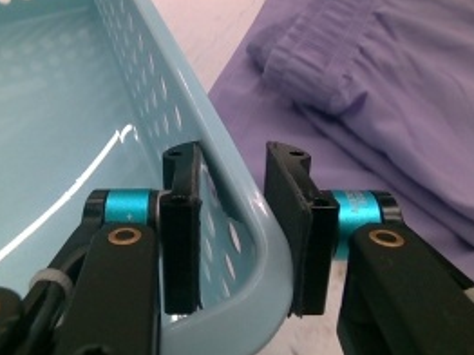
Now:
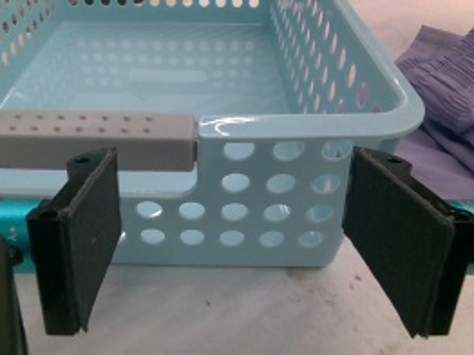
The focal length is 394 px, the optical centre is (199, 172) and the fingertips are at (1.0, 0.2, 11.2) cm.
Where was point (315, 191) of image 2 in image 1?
[191, 340]
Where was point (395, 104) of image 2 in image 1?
[254, 261]
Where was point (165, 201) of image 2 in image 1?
out of view
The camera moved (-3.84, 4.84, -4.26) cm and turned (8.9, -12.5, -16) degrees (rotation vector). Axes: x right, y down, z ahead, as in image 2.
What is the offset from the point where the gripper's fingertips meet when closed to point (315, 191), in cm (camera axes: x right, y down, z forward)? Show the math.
In image 1: (191, 340)
Lens distortion: small
Corrected for the turn = (191, 340) rotated by (-8.9, 12.5, 16) degrees = (220, 422)
Shift in y = 422 - 191 = 231 px
Pixels from centre = 422 - 172 = 250 px
Depth = (focal length * move down - pixels from centre * move ahead) / shift = (394 * 4.84 - 250 * (-4.26)) / 231 = (1906.96 - (-1065)) / 231 = 2971.96 / 231 = 12.9 cm
Right of the camera = (x - centre x) * depth / focal length = (315 - 199) * 12.9 / 394 = 3.8 cm
Down from the camera = (y - centre y) * depth / focal length = (191 - 172) * 12.9 / 394 = 0.6 cm
From the fingertips = (right, down, depth) - fingertips = (3.8, 0.6, 12.9) - (1.0, 0.2, 11.2) = (2.8, 0.4, 1.7) cm
Between the fingers? no
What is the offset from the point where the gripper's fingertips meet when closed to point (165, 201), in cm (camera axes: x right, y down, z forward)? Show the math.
In image 1: out of view, so can't triangulate
Depth ~ 13.4 cm
Right of the camera = (x - centre x) * depth / focal length = (165 - 199) * 13.4 / 394 = -1.2 cm
Down from the camera = (y - centre y) * depth / focal length = (201 - 172) * 13.4 / 394 = 1.0 cm
From the fingertips = (right, down, depth) - fingertips = (-1.2, 1.0, 13.4) - (1.0, 0.2, 11.2) = (-2.2, 0.8, 2.2) cm
Between the fingers? no
